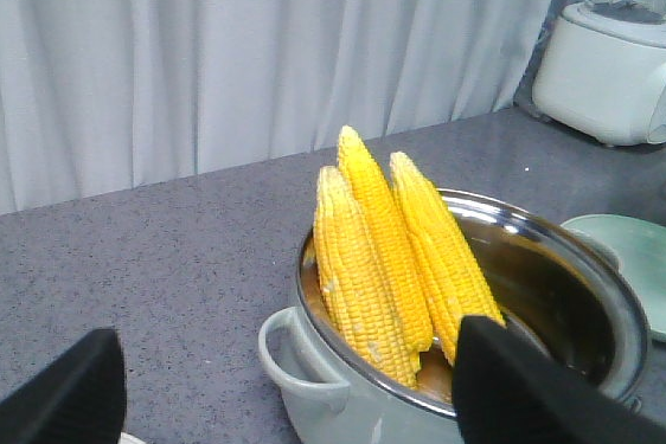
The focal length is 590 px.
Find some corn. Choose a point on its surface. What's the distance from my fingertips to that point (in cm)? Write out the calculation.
Where the fingertips would meet: pixel (289, 361), depth ≈ 12.0 cm
Corn: pixel (357, 297), depth ≈ 39.6 cm
Ahead = object depth - fingertip depth = 39.6 - 12.0 = 27.6 cm
Right of the fingertips ≈ 4.6 cm
Down from the fingertips ≈ 2.6 cm
Distance = sqrt(ahead^2 + right^2 + down^2) = sqrt(27.6^2 + 4.6^2 + 2.6^2) = 28.1 cm
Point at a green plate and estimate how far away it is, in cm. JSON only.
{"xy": [645, 246], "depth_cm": 68.9}
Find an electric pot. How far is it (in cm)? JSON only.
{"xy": [386, 439], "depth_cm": 35.4}
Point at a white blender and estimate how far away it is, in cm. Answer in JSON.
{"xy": [607, 78], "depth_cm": 86.1}
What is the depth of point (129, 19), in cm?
61.5
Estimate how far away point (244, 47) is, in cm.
69.5
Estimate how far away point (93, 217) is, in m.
0.684
